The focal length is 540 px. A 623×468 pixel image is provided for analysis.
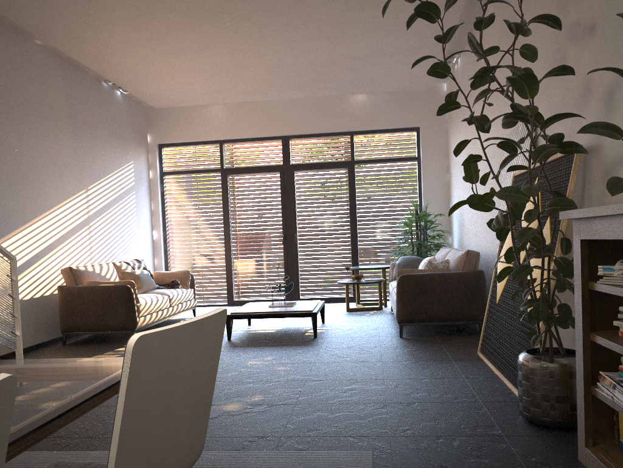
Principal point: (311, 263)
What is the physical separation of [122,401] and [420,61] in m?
3.26

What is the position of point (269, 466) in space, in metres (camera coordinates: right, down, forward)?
(-0.20, 0.98, 2.60)

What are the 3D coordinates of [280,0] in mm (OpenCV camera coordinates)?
(-304, -2547, 5229)

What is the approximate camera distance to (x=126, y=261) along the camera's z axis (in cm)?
769

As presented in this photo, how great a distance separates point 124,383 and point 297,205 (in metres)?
8.44

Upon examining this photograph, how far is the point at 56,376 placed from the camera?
1.60 metres

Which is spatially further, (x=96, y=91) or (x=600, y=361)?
(x=96, y=91)

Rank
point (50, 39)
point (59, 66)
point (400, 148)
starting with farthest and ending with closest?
point (400, 148)
point (59, 66)
point (50, 39)

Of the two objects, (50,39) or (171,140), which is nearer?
(50,39)

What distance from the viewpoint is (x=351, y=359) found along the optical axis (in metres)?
4.88

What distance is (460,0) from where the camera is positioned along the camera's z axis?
212 inches

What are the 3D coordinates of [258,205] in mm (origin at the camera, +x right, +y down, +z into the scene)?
(-935, -1028, 9460)

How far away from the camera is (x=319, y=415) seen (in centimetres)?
334

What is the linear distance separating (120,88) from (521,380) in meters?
7.35

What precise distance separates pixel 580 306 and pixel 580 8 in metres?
2.03

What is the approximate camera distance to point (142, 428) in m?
1.11

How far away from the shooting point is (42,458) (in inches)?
111

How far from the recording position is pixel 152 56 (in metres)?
6.59

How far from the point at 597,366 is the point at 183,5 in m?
4.79

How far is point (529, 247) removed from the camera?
155 inches

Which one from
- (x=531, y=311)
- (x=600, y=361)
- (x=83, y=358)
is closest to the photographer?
(x=83, y=358)

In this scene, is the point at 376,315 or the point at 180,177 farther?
the point at 180,177

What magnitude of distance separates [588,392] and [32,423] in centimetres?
227
